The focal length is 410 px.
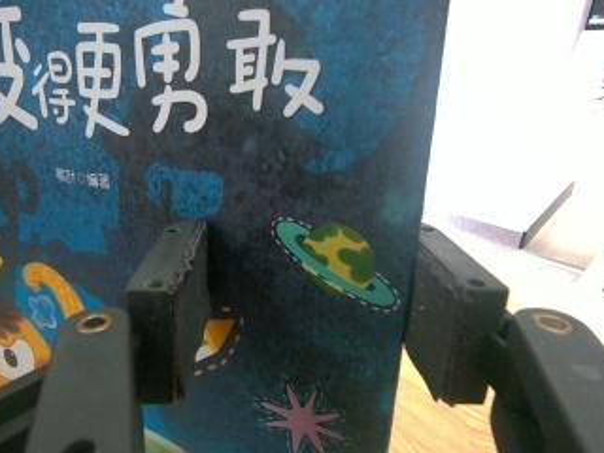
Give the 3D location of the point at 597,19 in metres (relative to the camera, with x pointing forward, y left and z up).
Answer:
(1.366, -0.912, 0.643)

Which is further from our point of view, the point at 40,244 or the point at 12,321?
the point at 12,321

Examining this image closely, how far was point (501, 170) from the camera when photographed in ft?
5.463

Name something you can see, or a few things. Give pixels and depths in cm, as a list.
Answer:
- cover (240, 189): 9.3 cm

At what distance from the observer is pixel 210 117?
9.1 centimetres

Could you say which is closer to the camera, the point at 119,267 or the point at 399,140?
the point at 399,140

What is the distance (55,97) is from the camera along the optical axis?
111 millimetres

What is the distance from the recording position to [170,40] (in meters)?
0.089

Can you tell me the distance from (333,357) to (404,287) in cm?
2.3

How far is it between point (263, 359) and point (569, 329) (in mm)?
64

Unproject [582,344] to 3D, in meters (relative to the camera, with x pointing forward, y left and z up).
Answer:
(0.065, -0.042, -0.018)

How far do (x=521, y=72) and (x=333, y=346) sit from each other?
1703mm

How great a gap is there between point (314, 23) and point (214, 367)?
0.089 metres

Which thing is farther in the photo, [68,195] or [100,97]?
[68,195]

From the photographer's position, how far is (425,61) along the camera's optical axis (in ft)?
0.250

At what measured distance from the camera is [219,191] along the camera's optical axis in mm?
95

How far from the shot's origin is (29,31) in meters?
0.107

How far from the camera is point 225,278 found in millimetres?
100
